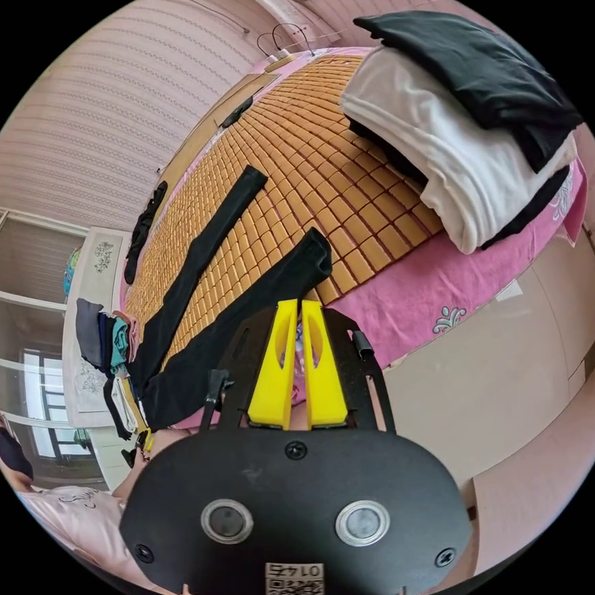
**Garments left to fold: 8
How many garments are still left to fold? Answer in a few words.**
8 garments

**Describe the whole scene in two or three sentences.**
A black gripper with yellow fingers points toward a bed covered with a tan tiled mat over a pink sheet. Black pants are spread out on the mat, and a stack of black and white clothes sits at the right. More folded clothes are on the left, and part of a person in a light pink top shows at the lower left.

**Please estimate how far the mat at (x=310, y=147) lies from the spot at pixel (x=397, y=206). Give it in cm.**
22.0 cm.

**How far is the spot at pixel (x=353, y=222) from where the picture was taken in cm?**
22.8 cm.

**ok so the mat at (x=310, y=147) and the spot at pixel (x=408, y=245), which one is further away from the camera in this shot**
The mat at (x=310, y=147).

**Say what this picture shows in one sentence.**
A fisheye view shows a gripper with yellow fingers in front of a bed where black pants are laid out beside a pile of clothes.

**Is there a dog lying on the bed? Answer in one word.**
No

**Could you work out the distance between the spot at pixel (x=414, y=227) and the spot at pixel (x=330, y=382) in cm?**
20.1 cm.

